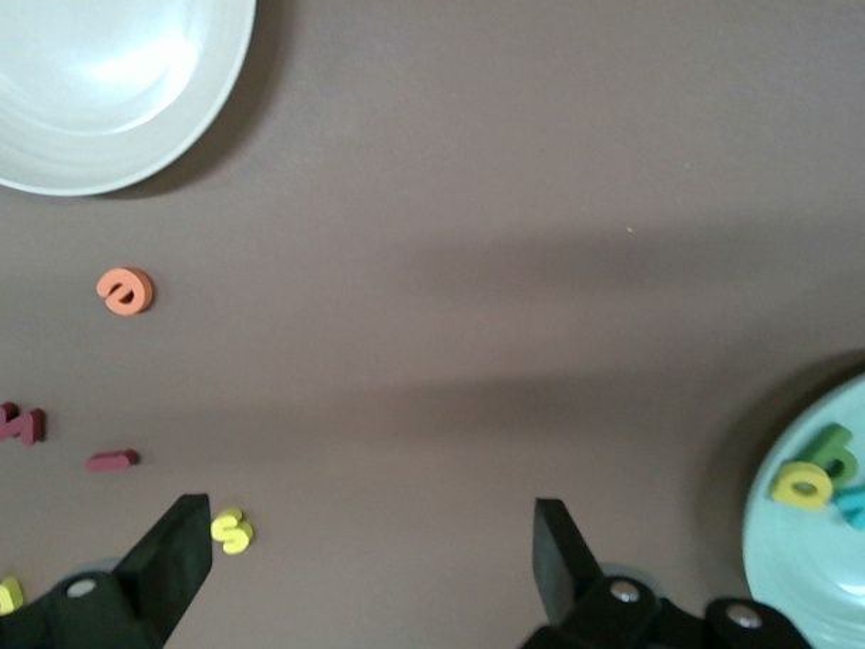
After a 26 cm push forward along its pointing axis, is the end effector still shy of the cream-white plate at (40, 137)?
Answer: nope
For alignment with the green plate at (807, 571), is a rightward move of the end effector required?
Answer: yep
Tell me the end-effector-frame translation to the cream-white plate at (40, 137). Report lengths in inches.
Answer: It's 6.9 in left, 5.2 in up and 5.0 in forward.
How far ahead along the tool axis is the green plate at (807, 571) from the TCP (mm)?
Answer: About 131 mm along the axis.
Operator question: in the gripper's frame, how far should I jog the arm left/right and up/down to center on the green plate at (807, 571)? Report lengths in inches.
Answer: In the gripper's frame, pointing the fingers straight at the green plate at (807, 571) calls for a shift of 9.2 in right and 4.1 in down.
